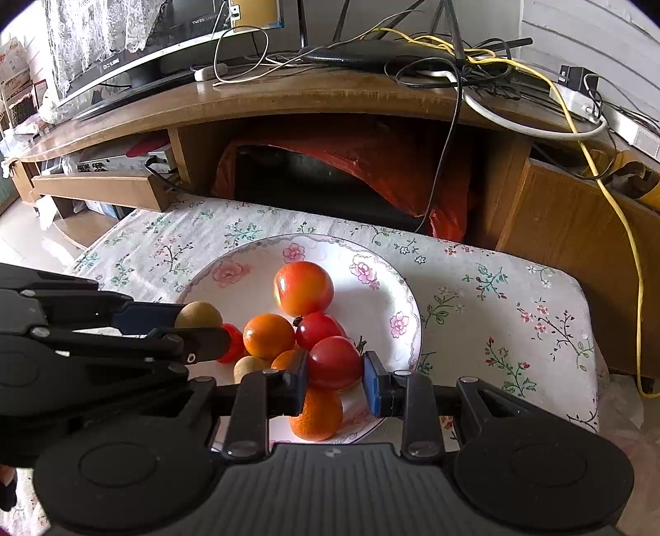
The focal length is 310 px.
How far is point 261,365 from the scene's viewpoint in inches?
7.18

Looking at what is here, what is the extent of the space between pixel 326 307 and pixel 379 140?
24.3 centimetres

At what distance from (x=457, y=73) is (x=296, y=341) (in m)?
0.259

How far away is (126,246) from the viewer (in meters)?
0.314

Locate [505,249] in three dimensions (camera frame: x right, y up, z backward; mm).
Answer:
(168, 36, -263)

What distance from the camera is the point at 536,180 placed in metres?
0.203

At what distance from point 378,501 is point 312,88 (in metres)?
0.305

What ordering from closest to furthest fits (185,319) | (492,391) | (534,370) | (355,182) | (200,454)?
(200,454) → (492,391) → (185,319) → (534,370) → (355,182)

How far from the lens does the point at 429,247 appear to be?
0.275 meters

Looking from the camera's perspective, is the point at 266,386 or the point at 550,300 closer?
the point at 266,386

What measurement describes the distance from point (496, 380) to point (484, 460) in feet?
0.529

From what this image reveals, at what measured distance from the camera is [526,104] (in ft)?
0.779

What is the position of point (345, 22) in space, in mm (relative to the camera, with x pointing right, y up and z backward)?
(25, 489, -411)

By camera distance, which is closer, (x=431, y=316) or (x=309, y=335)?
(x=309, y=335)

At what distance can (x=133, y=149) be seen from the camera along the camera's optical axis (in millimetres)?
379

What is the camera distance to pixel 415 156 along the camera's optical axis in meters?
0.365

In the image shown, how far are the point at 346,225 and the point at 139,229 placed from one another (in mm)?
266

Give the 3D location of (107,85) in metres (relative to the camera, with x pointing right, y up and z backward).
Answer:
(-0.681, 0.608, -0.583)

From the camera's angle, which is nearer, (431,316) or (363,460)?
(363,460)

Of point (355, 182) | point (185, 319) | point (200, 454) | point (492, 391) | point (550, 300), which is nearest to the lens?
point (200, 454)

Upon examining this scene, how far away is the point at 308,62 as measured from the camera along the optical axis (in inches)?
13.74

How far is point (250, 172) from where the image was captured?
1.299 ft

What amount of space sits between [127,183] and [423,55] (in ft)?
1.400
